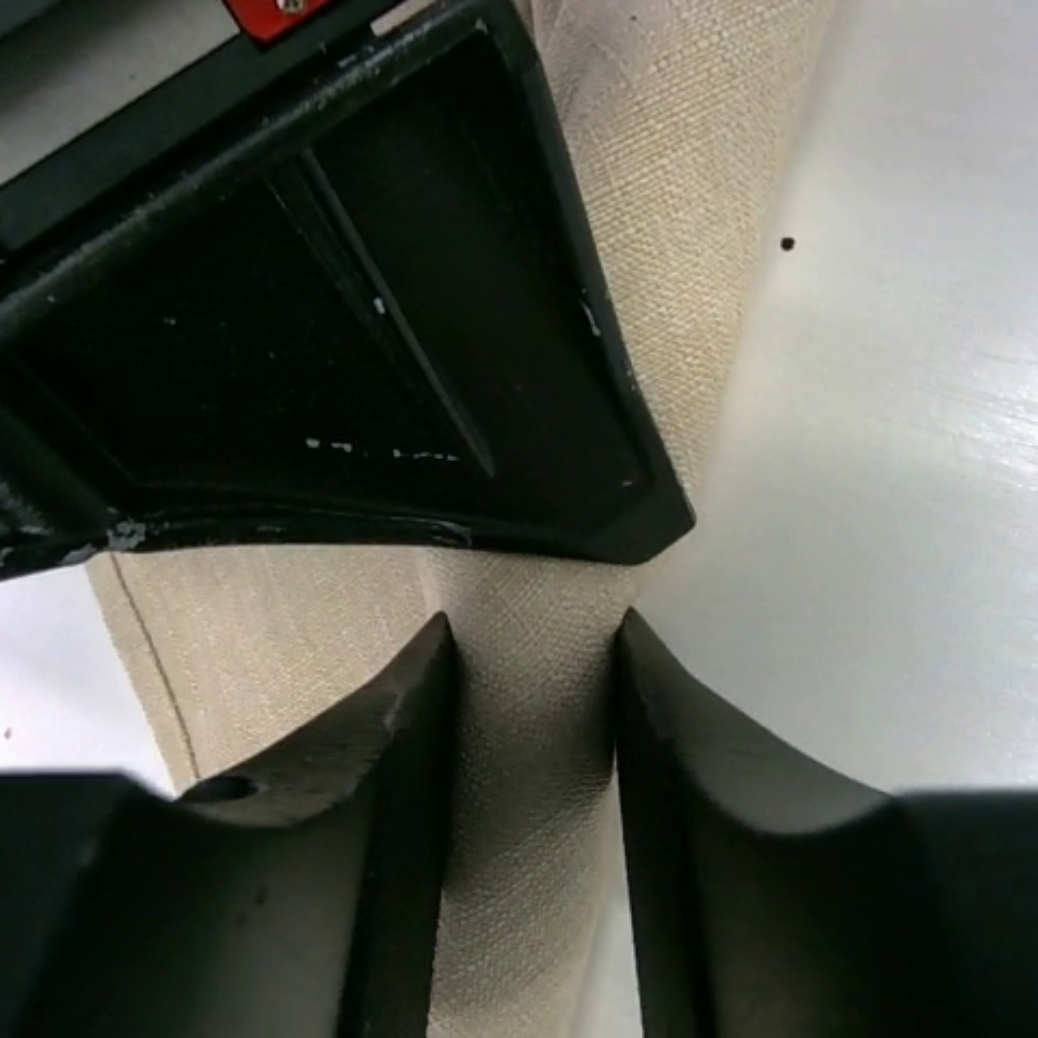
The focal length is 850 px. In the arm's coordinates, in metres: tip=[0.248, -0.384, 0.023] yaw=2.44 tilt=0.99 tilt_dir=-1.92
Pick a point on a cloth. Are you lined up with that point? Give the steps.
Cloth: at (680, 91)
Spot straight below the gripper: (530, 628)
Offset right in the image ≈ 0.030 m
Offset up in the image ≈ 0.083 m
Image right, in the arm's axes = (cos(yaw), sin(yaw)) = (cos(2.44), sin(2.44)) = (-0.764, 0.645)
Image up, in the arm's axes = (-sin(yaw), cos(yaw)) = (-0.645, -0.764)
Move = offset right · image right + offset up · image up = 0.030 · (-0.764, 0.645) + 0.083 · (-0.645, -0.764) = (-0.076, -0.044) m
New position = tip + move = (0.248, -0.384) + (-0.076, -0.044) = (0.172, -0.428) m
Length of the move = √((-0.076)² + (-0.044)²) = 0.088 m
Lined up (within 0.02 m)? 0.088 ≥ 0.02, so no
